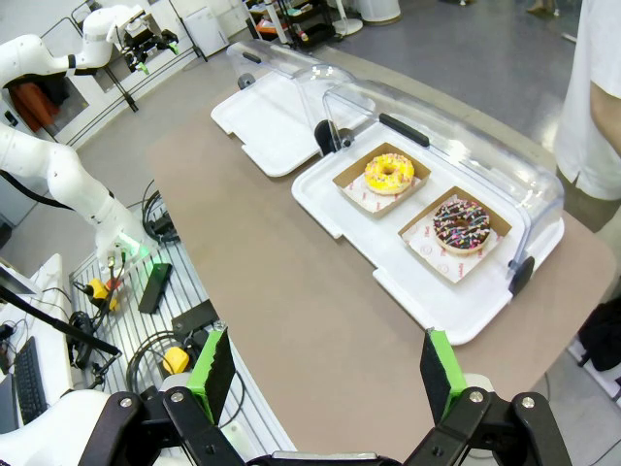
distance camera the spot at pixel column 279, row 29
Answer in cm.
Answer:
284.8 cm
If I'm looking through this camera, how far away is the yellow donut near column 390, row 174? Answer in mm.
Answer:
646 mm
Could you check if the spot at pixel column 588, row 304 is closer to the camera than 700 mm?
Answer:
yes
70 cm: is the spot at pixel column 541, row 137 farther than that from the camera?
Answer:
yes
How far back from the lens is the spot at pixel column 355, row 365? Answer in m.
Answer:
0.494 m
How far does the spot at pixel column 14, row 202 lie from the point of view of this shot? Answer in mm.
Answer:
3052 mm
